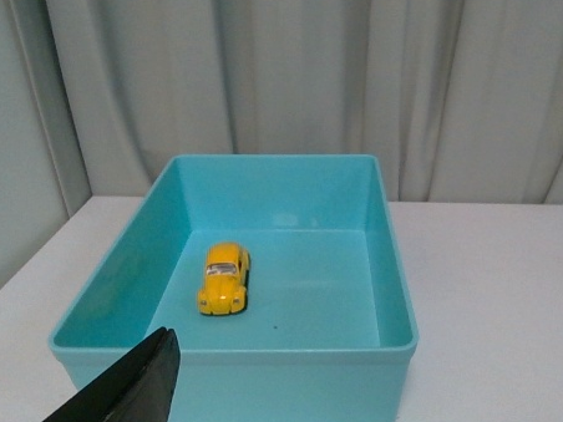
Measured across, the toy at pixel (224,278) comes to 1.7 inches.
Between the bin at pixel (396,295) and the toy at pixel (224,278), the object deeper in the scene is the toy.
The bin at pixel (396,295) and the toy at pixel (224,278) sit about 7.3 inches from each other.
